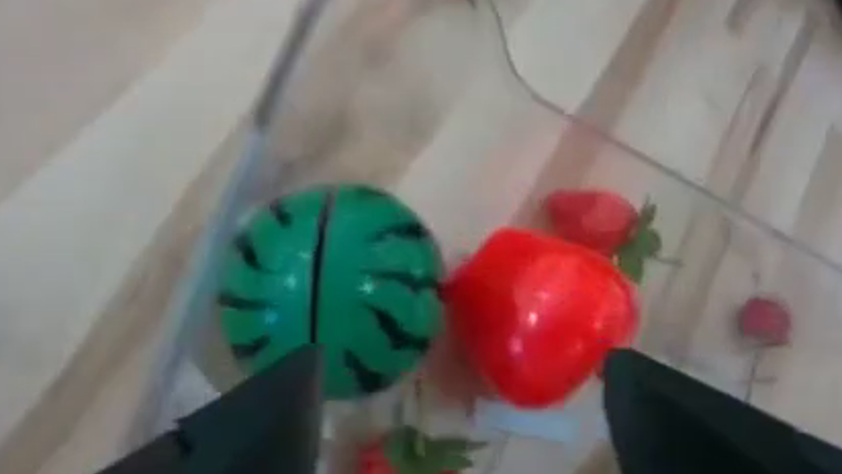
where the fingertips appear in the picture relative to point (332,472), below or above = Above.
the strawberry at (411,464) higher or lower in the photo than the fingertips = Lower.
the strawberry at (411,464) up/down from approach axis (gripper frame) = 7.0 cm down.
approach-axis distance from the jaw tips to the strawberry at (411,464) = 6.9 cm.
